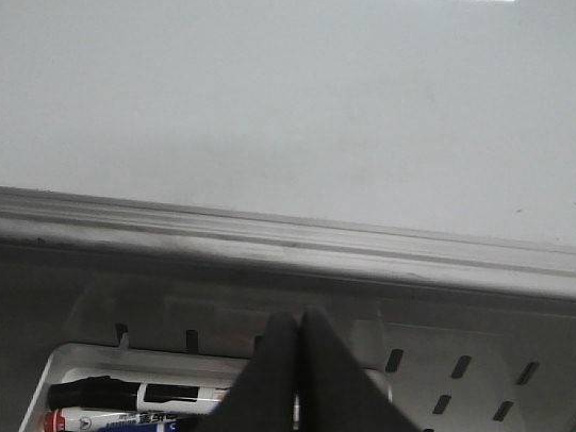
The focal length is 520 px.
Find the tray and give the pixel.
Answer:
(38, 389)

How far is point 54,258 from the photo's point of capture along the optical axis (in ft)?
0.63

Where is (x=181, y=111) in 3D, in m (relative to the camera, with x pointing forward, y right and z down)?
(0.194, -0.039, -0.039)

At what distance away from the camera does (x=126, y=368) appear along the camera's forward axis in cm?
31.3

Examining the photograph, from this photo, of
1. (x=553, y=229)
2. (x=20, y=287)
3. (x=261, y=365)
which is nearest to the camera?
(x=261, y=365)

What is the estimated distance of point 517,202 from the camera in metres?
0.19

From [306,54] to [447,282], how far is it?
0.10 m

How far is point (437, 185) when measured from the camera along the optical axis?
7.42 inches

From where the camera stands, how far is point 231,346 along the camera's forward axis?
32.0 cm

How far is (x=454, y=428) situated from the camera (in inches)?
13.78

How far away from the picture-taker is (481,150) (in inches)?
7.44

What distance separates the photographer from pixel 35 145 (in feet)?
0.64

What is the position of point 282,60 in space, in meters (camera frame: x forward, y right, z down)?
(0.195, -0.002, -0.058)

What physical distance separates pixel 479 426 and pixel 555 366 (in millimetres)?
77

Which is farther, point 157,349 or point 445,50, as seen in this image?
point 157,349

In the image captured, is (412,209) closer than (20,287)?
Yes

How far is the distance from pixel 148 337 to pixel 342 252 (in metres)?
0.17

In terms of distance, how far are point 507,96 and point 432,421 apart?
239 millimetres
